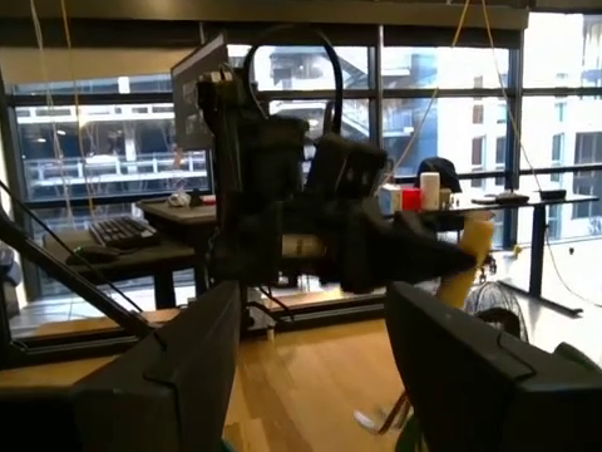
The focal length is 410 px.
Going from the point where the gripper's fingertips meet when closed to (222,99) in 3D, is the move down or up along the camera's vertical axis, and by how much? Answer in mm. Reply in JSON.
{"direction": "up", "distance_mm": 172}

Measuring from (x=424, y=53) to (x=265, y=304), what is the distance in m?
3.690

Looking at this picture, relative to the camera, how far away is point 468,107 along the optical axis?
3938 mm

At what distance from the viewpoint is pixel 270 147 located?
34.0cm

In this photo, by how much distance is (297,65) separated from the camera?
3.547 m

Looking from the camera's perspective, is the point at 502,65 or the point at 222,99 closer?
the point at 222,99

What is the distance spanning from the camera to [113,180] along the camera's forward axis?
10.895ft

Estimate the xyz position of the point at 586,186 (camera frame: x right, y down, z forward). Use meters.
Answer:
(2.942, -0.407, 4.314)

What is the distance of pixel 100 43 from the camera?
311.9cm

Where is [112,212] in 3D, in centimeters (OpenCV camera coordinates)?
(-158.8, -11.1, 334.4)

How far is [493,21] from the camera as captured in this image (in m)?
3.814

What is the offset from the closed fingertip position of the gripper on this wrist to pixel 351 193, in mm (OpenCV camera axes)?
(32, -42, 197)

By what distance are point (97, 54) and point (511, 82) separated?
372.3cm

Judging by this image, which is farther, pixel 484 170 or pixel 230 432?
pixel 484 170

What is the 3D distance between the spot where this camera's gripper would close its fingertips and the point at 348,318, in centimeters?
63.7

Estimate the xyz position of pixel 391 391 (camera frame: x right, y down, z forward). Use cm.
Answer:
(11.4, 20.7, 51.4)

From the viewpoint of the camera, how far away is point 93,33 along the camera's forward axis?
3.089 metres

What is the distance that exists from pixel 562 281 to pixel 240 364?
11.495ft

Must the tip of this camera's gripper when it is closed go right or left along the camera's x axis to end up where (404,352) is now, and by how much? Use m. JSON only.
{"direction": "right", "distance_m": 0.019}

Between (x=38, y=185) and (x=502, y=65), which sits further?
(x=502, y=65)

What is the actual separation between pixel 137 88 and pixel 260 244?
3464 mm

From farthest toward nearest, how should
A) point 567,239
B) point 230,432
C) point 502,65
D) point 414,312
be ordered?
point 567,239, point 502,65, point 230,432, point 414,312

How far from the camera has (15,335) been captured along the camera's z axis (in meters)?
0.623

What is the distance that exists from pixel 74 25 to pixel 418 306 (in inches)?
149.22

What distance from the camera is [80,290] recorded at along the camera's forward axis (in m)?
0.599

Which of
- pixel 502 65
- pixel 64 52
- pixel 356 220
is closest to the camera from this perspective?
pixel 356 220

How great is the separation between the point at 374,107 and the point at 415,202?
1612mm
